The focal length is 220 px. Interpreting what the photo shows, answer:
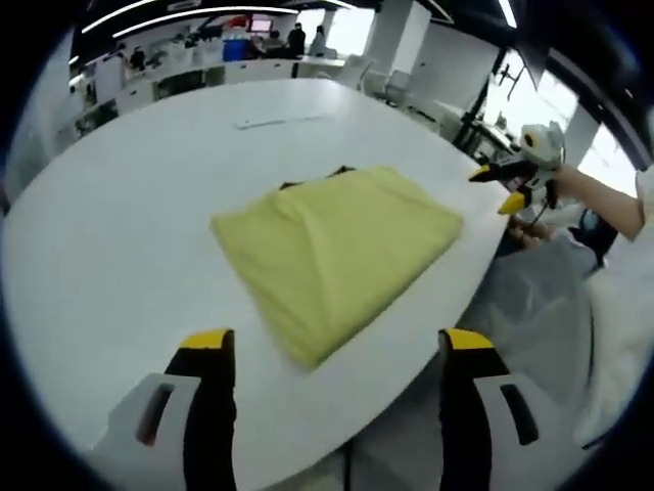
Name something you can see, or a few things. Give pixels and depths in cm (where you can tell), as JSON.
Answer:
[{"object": "template", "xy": [342, 170], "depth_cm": 37.9}, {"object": "thin pale strip", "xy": [276, 122], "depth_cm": 48.8}, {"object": "white round table", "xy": [133, 225]}, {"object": "folded yellow garment", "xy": [337, 246], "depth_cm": 26.3}]

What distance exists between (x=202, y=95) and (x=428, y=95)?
15.661 feet

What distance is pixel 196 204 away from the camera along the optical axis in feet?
0.88

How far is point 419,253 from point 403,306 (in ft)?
0.27

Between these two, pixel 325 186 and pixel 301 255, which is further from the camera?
pixel 325 186

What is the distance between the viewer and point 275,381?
16.3 centimetres

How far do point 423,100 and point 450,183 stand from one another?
4760 millimetres

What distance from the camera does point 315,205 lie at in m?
0.30

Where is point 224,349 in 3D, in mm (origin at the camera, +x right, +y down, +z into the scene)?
(-49, 48, 78)

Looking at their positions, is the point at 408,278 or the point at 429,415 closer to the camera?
the point at 429,415

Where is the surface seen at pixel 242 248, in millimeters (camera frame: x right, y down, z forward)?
(-108, 8, 236)

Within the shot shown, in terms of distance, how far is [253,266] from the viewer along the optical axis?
8.83 inches

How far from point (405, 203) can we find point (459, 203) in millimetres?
183

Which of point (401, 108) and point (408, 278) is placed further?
point (401, 108)

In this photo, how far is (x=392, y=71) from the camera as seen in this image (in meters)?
2.80

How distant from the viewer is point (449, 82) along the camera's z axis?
10.390ft

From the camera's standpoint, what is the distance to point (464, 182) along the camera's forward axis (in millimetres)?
517

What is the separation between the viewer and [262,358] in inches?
6.81
